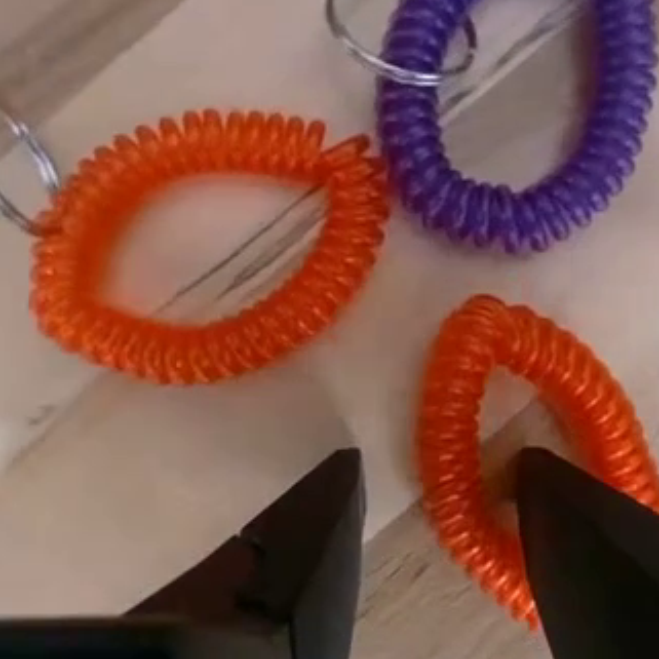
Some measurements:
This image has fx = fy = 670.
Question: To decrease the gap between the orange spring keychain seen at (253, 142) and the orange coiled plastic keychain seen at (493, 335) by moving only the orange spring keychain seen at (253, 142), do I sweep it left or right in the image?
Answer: Right.

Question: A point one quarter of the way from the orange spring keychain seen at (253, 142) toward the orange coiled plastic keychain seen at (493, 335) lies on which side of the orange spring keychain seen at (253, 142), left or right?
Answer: Right.

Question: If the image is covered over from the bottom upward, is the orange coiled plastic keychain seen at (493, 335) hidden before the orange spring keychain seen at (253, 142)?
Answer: Yes.

